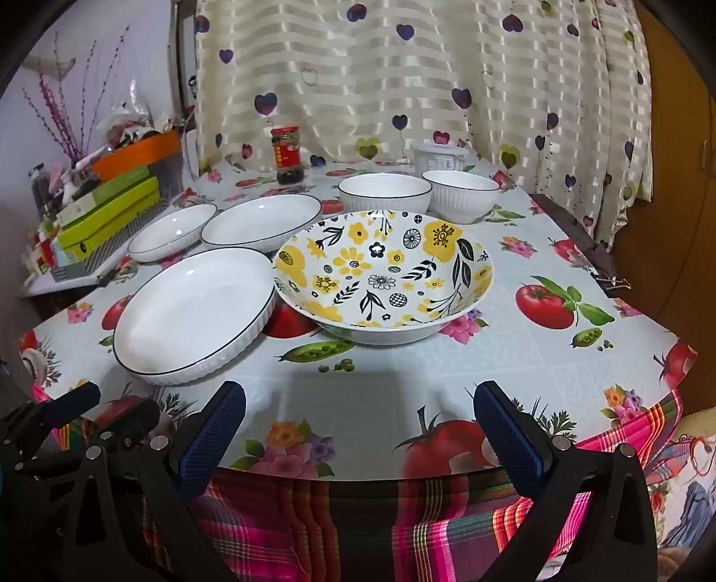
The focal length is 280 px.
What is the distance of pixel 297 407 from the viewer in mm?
169

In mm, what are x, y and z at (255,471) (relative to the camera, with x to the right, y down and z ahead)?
(-58, 96, 129)

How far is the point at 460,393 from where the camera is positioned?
0.555 ft

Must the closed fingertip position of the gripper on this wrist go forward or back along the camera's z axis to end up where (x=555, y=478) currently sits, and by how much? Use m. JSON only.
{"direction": "back", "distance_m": 0.083}

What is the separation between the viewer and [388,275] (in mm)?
264

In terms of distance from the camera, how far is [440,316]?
0.211 meters

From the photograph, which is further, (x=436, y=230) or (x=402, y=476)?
(x=436, y=230)

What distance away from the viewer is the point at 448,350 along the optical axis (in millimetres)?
199

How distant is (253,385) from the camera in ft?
0.598

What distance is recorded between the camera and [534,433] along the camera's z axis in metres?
0.066

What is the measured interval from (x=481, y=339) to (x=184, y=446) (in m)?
0.209

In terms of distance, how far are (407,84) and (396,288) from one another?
2.055 ft

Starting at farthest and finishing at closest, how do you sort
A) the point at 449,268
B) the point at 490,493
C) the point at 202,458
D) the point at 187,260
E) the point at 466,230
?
the point at 466,230
the point at 187,260
the point at 449,268
the point at 490,493
the point at 202,458

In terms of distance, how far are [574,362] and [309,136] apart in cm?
75.0

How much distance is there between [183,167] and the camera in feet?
2.235

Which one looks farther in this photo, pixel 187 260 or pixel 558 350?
pixel 187 260

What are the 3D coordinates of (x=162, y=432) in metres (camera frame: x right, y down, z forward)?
(-0.139, 0.092, 0.145)

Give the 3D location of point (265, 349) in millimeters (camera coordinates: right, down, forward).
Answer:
(-73, 36, 209)

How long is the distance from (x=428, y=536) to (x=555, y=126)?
0.998 meters

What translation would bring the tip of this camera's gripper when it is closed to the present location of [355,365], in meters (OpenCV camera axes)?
(-0.003, 0.008, 0.065)

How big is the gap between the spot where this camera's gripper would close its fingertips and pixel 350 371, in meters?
0.063

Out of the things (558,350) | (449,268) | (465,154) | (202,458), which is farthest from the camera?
(465,154)

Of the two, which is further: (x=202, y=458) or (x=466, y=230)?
(x=466, y=230)

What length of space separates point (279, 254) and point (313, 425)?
0.463 ft

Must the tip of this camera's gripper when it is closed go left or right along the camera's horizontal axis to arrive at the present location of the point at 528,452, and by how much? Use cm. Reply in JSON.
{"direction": "right", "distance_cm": 4.9}

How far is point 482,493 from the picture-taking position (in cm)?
11.7

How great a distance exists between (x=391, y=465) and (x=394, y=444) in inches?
0.53
